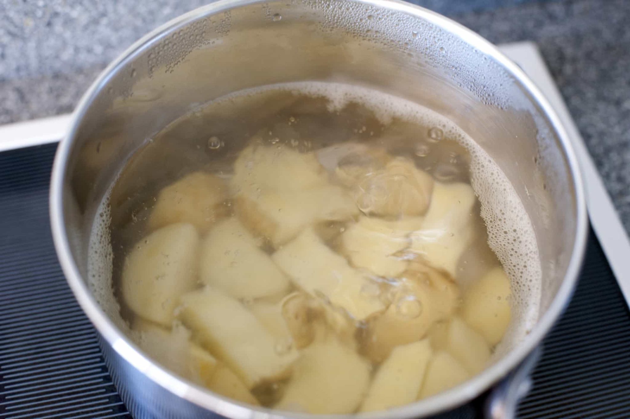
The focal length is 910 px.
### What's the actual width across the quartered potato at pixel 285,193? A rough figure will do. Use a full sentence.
From the image, the width of the quartered potato at pixel 285,193 is estimated at 39 mm.

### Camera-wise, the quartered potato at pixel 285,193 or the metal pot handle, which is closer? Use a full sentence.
Measured from the camera, the closer of the quartered potato at pixel 285,193 and the metal pot handle is the metal pot handle.

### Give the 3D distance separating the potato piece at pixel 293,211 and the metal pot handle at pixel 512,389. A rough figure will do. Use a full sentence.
The Euclidean distance from the potato piece at pixel 293,211 to the metal pot handle at pixel 512,389 measures 122 mm.

